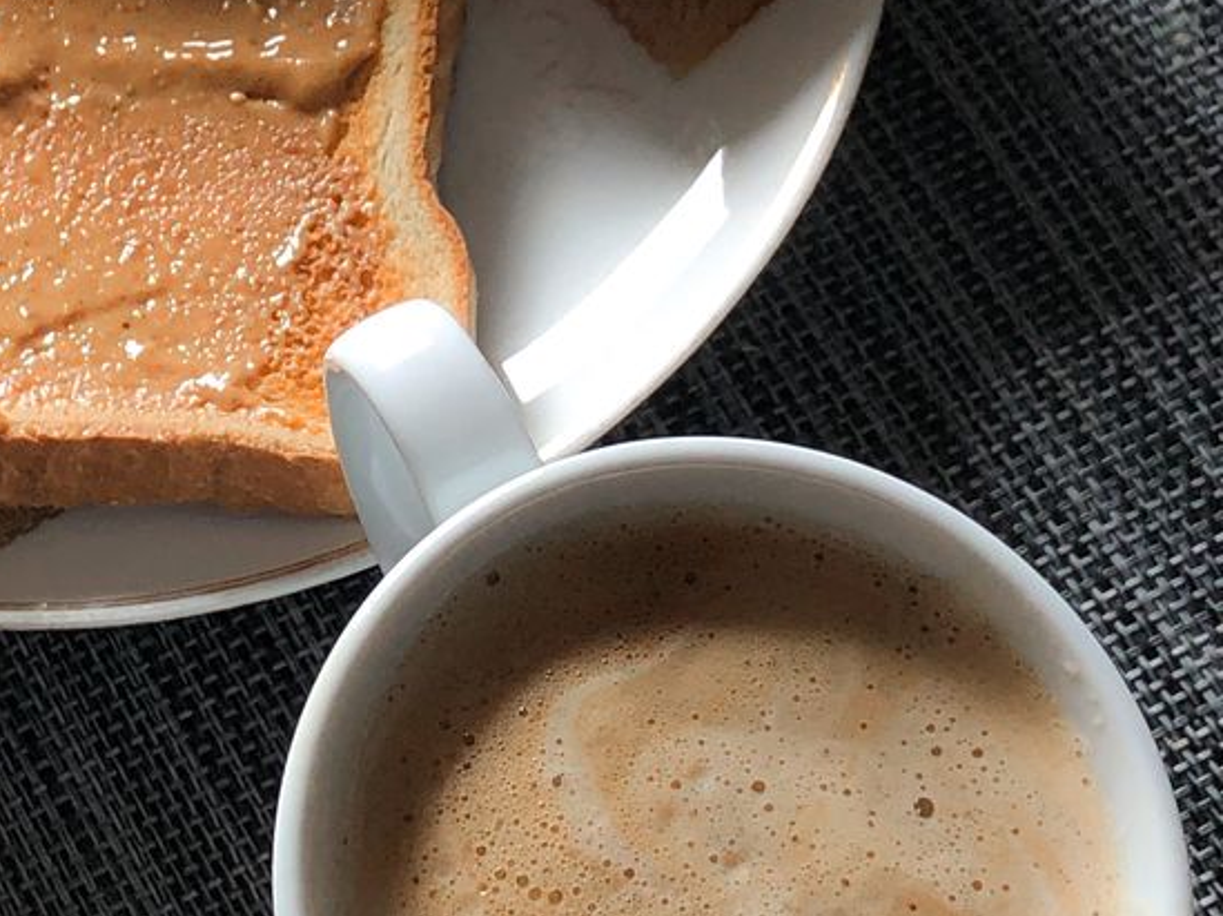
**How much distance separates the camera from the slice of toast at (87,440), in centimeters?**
About 42.8 cm.

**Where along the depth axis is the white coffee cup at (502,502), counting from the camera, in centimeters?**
About 36.7 cm.

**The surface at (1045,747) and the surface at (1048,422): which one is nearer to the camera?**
The surface at (1045,747).

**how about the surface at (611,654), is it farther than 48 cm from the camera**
No.

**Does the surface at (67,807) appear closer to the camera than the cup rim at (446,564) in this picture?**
No.

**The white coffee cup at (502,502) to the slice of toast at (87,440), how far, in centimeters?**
About 7.8 cm.

